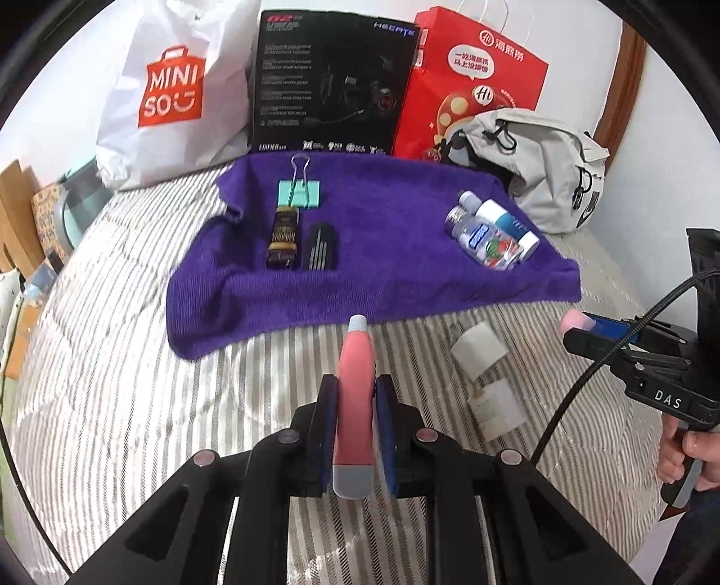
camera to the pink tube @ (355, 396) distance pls 11.3 centimetres.
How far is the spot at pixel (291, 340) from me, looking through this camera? 17.6 centimetres.
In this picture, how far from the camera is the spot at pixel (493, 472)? 6.3 centimetres.
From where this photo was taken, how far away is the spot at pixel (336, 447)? 10.2 centimetres.
